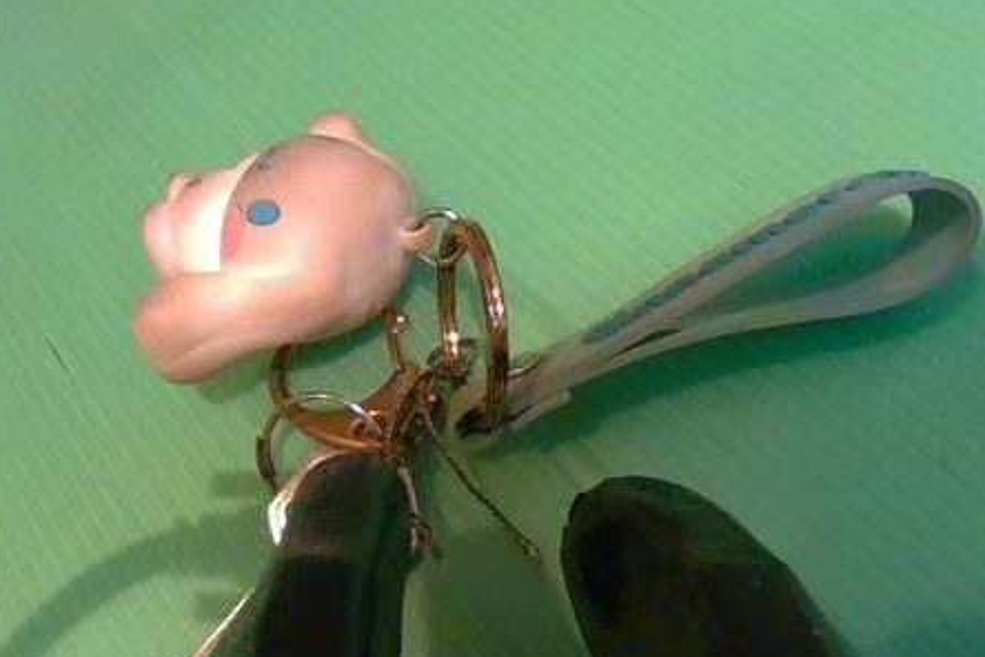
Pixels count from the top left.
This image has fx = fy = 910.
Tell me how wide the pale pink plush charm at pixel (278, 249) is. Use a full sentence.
Edge to edge, the pale pink plush charm at pixel (278, 249) spans 0.024 meters.
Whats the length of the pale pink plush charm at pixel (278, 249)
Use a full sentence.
The maximum extent of the pale pink plush charm at pixel (278, 249) is roughly 0.039 meters.
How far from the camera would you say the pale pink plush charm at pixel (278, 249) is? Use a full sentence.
Looking through the camera, the pale pink plush charm at pixel (278, 249) is about 0.114 meters away.
